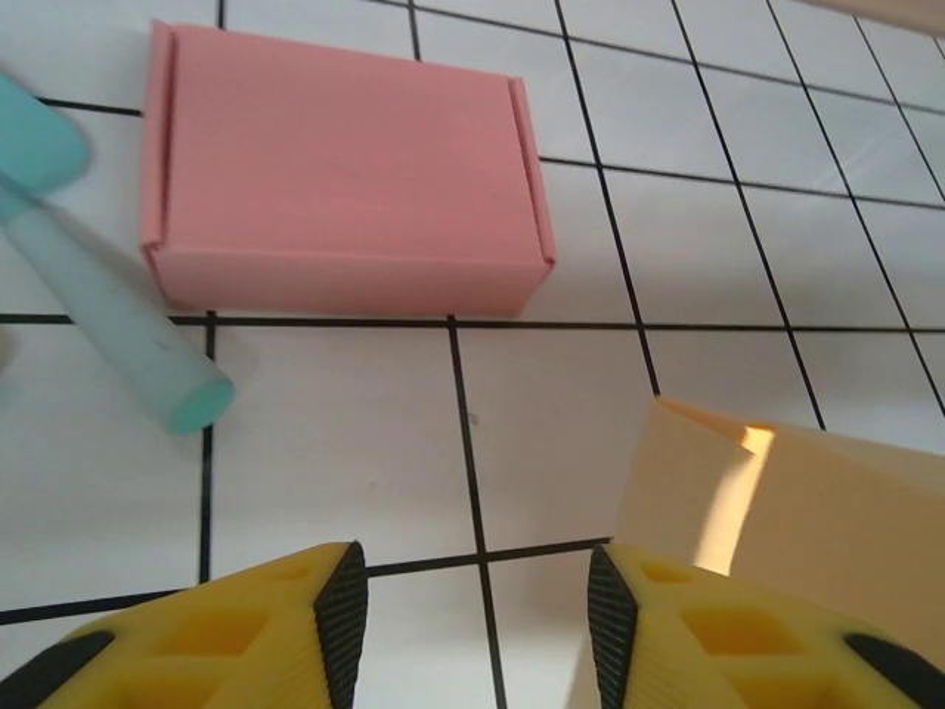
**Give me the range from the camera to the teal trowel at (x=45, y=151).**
Estimated at 22 centimeters.

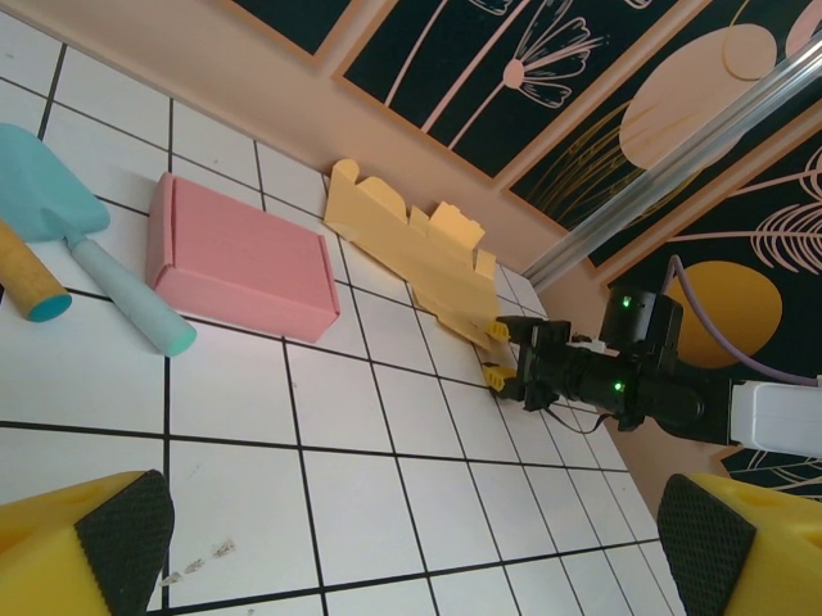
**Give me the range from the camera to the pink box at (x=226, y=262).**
Estimated at 39 centimeters.

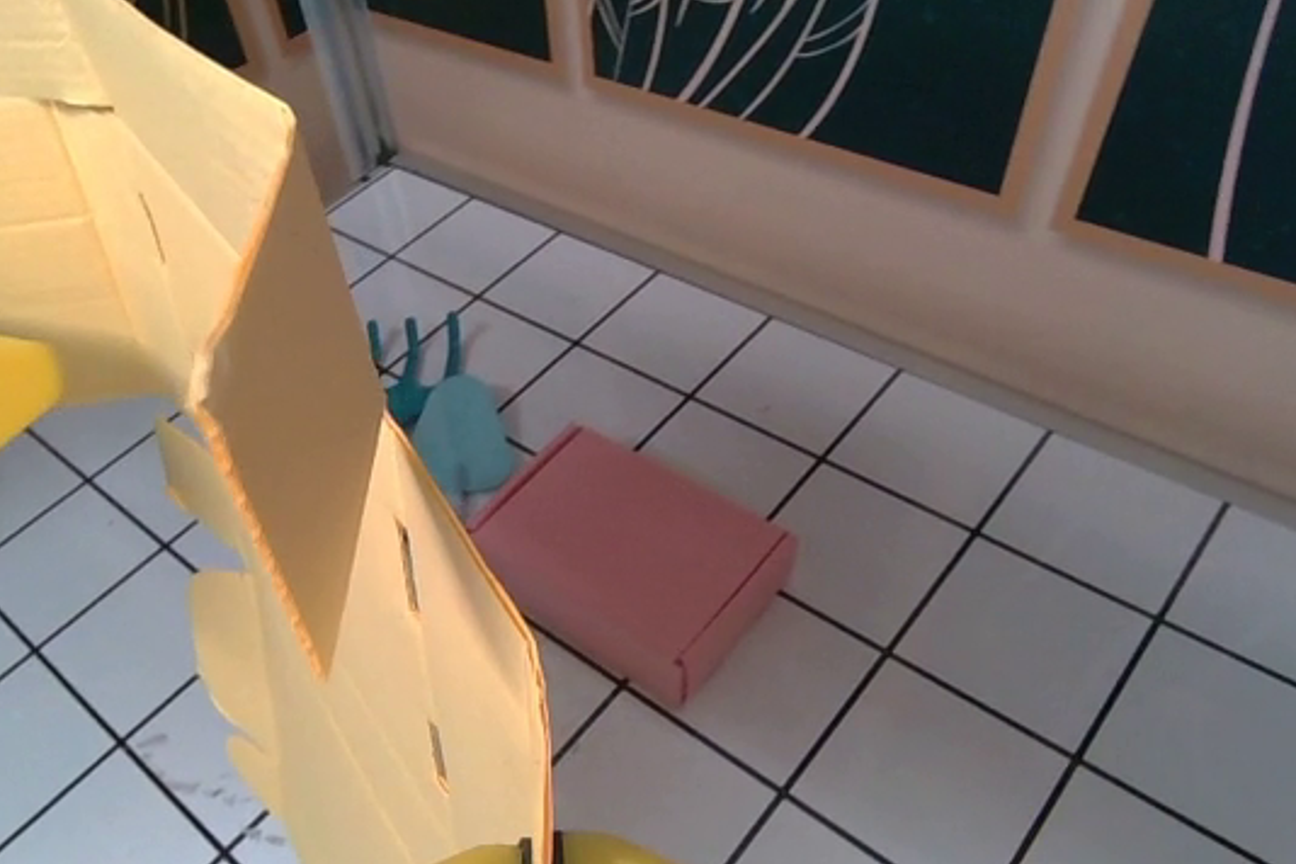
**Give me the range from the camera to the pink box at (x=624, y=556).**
Estimated at 52 centimeters.

